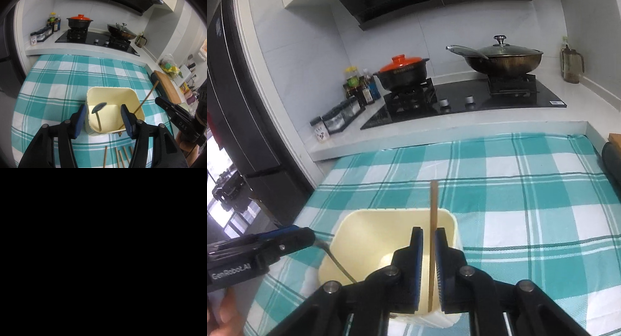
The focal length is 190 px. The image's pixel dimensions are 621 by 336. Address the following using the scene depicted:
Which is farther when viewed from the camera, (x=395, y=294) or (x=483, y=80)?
(x=483, y=80)

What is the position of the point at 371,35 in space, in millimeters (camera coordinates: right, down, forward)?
(-248, -742, 878)

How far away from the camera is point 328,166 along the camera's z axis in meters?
0.77

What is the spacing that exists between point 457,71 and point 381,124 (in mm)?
546

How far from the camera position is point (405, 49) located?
2.960 ft

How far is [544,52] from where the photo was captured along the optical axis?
68.6cm

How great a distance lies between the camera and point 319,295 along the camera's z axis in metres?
0.06

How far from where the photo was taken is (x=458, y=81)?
89.1 centimetres

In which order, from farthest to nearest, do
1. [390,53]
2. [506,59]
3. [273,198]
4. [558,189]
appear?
[273,198]
[390,53]
[506,59]
[558,189]

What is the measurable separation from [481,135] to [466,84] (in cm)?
43.8

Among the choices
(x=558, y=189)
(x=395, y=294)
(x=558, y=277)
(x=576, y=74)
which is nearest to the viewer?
(x=395, y=294)

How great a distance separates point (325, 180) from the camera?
0.61m

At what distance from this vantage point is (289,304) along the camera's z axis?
269mm

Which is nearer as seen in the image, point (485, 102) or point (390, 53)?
point (485, 102)

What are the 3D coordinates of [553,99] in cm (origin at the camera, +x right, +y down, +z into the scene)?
(45.8, -24.2, 49.5)

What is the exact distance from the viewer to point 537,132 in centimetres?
44.6

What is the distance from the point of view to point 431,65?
0.93 metres

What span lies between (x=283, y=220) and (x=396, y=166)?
131.5 cm

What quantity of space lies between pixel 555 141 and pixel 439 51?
74.6cm

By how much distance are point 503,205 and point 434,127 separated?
30.2cm

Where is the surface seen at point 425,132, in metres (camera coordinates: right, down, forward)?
(0.034, -0.102, 0.550)

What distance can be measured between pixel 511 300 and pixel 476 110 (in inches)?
22.57

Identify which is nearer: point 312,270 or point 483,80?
point 312,270
